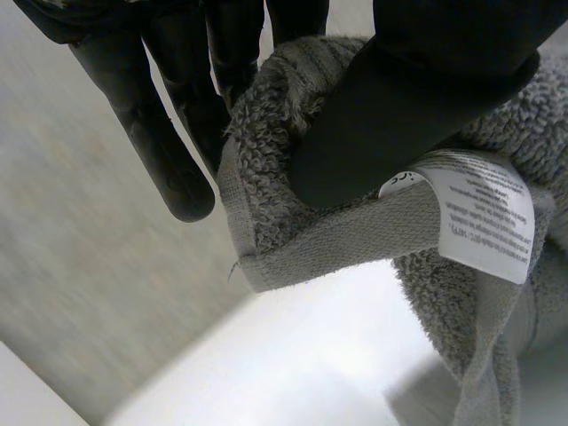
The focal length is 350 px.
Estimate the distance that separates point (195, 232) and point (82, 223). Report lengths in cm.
20.2 centimetres.
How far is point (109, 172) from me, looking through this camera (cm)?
63.8 centimetres.
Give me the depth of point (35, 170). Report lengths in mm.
599 millimetres.
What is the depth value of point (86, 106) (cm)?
61.8 centimetres.
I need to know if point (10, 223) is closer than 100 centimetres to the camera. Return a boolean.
True
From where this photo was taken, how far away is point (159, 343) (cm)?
68.7 centimetres.
